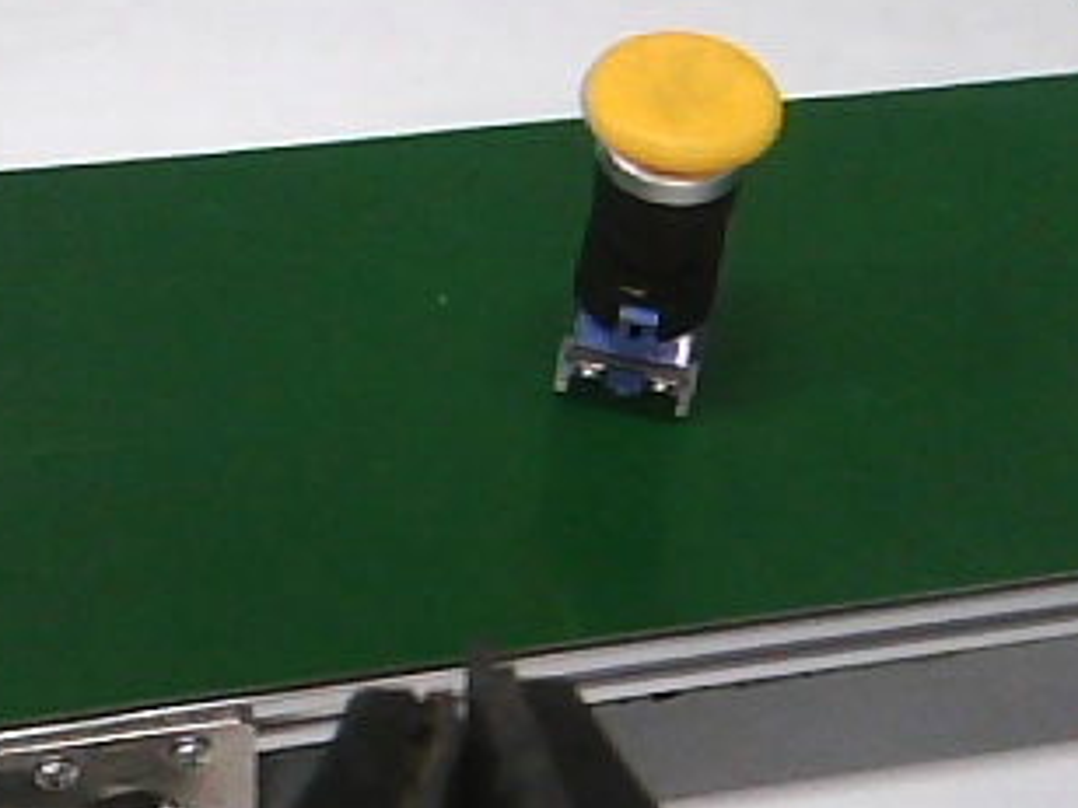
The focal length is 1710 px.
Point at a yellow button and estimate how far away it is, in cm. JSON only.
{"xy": [680, 106], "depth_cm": 30.5}
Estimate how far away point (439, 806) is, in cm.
10.5
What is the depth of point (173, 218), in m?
0.398
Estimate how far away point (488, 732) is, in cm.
11.4
